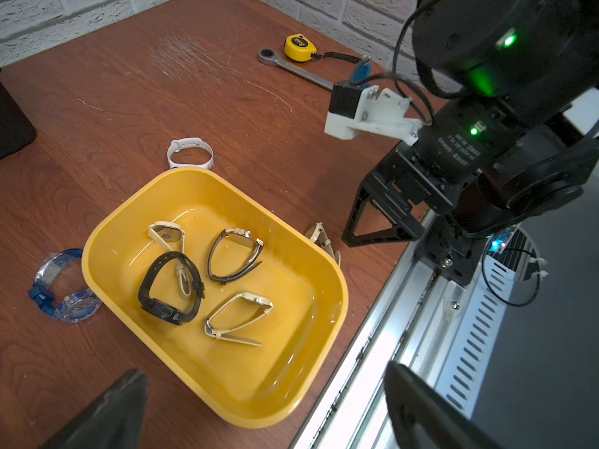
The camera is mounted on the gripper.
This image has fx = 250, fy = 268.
With x growing to the right, is centre_x minus the beige-strapped watch near (165, 231)'s x greater than zero? Format: JSON
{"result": "yes"}
When handing tools across in bottom-to-top image order, which of the beige-strapped watch near (165, 231) or the black plastic-strapped watch near (160, 309) passes over first? Format: JSON
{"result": "the black plastic-strapped watch"}
